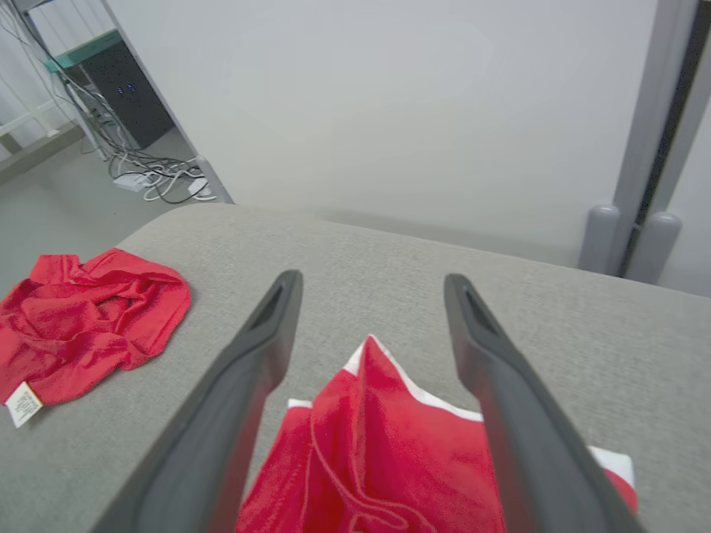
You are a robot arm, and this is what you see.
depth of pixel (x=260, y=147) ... 84.2 cm
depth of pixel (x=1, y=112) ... 205.0 cm
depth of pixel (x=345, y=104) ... 61.6 cm
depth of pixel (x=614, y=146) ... 42.4 cm
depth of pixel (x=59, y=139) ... 222.8 cm
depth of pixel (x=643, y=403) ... 19.9 cm
